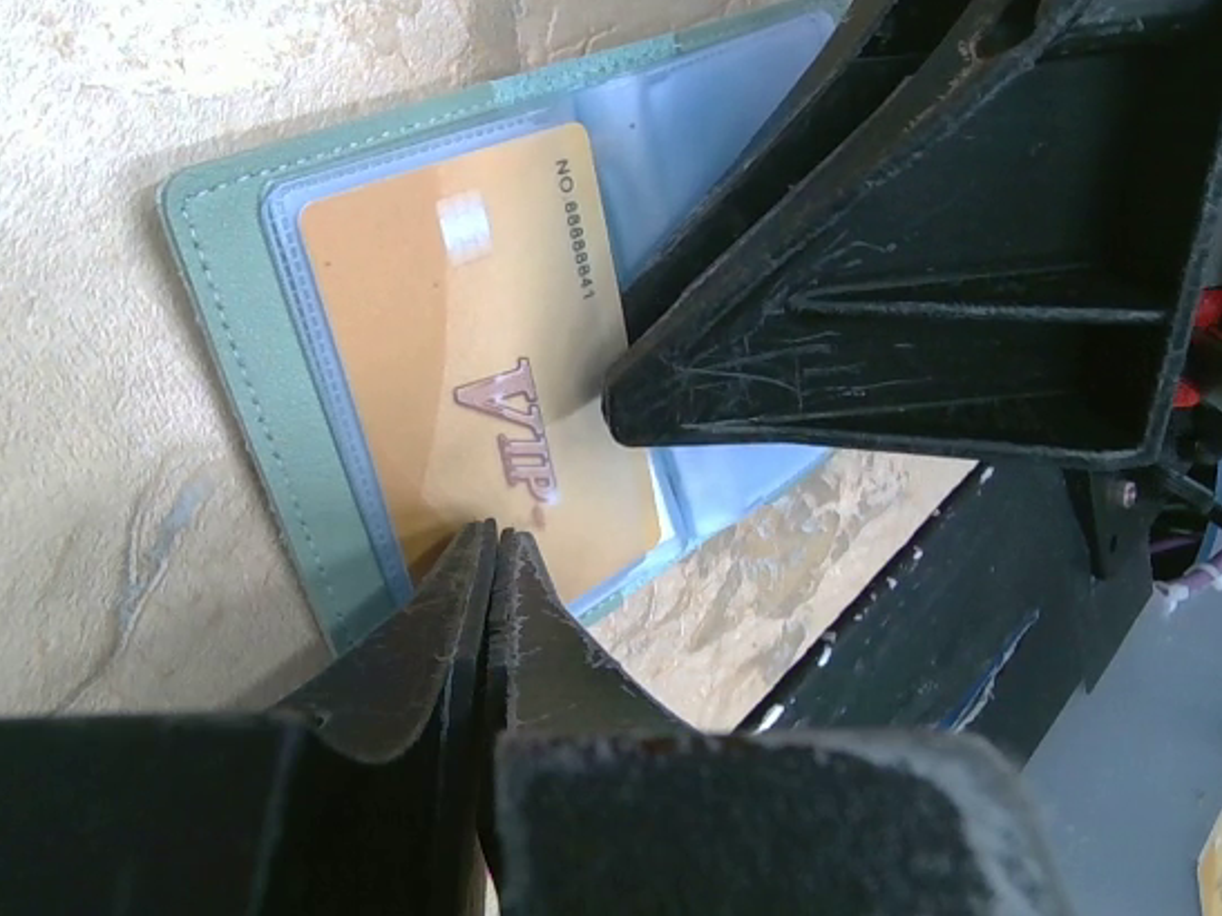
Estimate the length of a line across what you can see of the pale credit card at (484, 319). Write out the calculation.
Actual size ≈ 8.3 cm
Endpoints: (437, 164), (571, 600)
Size in the image = √((571 - 437)² + (600 - 164)²) = 456 px
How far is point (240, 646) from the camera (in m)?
0.134
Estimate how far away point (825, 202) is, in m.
0.122
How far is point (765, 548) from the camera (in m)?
0.212
